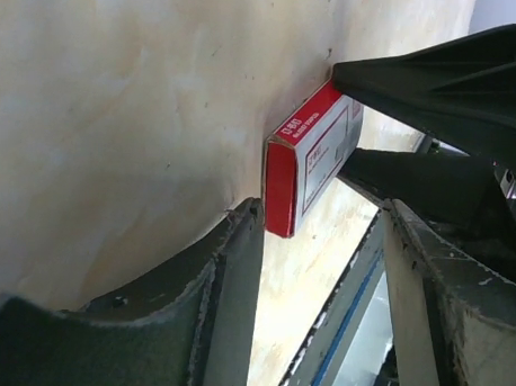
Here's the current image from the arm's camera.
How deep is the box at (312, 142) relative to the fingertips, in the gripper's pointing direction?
2.7 cm
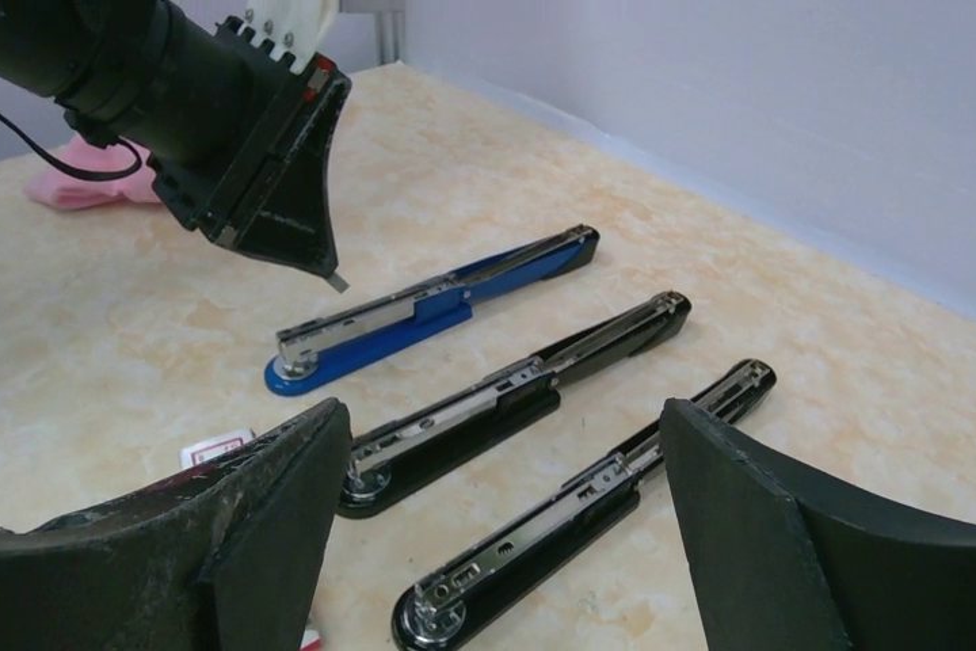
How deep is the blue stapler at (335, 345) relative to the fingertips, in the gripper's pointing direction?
16.4 cm
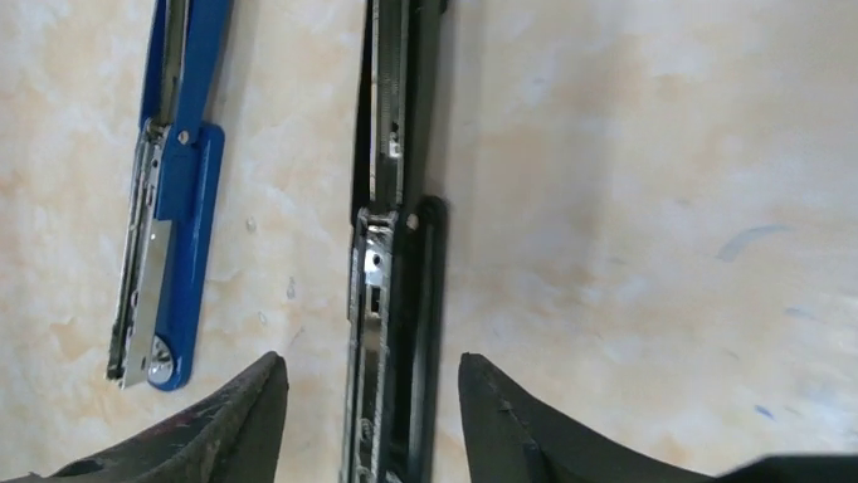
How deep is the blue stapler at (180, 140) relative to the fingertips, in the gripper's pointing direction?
13.3 cm
